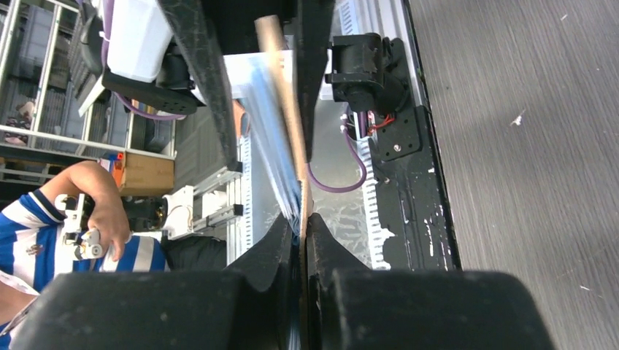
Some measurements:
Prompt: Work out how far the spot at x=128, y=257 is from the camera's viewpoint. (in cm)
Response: about 95.8 centimetres

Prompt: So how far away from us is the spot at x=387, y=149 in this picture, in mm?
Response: about 497 millimetres

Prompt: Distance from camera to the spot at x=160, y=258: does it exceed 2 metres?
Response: no

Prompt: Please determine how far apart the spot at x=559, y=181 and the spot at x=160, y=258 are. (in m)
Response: about 1.044 metres

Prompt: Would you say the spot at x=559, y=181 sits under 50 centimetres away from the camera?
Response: yes

